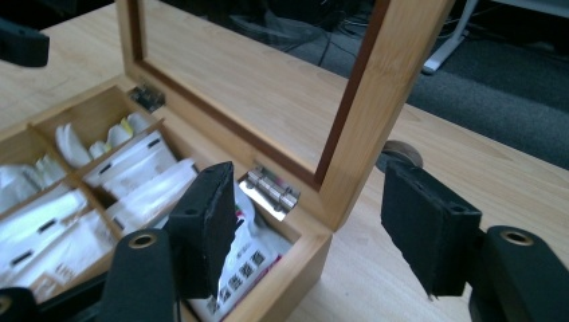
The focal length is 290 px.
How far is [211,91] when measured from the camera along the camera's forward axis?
1.170 feet

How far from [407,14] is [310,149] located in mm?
201

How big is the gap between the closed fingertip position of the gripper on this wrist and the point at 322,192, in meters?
0.047

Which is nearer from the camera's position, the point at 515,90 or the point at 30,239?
the point at 30,239

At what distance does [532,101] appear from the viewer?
52.89 inches

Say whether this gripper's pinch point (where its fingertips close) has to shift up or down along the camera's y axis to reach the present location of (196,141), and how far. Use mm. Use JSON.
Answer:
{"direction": "up", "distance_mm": 20}

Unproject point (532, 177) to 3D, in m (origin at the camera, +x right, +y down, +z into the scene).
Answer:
(0.235, 0.016, 0.274)

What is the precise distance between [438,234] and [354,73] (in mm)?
74

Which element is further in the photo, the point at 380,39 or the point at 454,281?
the point at 380,39

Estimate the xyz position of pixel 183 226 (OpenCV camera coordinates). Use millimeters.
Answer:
(-23, 15, 68)

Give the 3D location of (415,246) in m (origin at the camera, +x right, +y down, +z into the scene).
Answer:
(0.037, 0.024, 0.082)

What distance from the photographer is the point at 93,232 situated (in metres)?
0.183

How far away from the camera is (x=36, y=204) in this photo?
17.7 centimetres

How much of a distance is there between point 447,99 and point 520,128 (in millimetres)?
309

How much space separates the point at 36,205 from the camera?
0.177m

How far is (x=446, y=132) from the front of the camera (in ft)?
1.027

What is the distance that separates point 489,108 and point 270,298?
5.062ft

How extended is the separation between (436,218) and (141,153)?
0.196 meters

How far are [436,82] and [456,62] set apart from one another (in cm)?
24.1

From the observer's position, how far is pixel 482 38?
1.700 metres

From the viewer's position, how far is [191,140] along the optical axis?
20.5 centimetres

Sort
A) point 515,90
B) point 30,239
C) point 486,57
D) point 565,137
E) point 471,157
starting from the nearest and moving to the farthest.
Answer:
point 30,239 → point 471,157 → point 565,137 → point 515,90 → point 486,57

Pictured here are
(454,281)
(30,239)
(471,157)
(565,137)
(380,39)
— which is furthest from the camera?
(565,137)

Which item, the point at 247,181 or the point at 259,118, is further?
the point at 259,118

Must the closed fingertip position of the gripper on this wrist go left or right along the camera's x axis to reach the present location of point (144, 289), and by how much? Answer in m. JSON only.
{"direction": "left", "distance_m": 0.034}

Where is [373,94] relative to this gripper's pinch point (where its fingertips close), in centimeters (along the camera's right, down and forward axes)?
(2.8, -3.4, 0.6)

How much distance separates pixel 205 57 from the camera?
0.406 meters
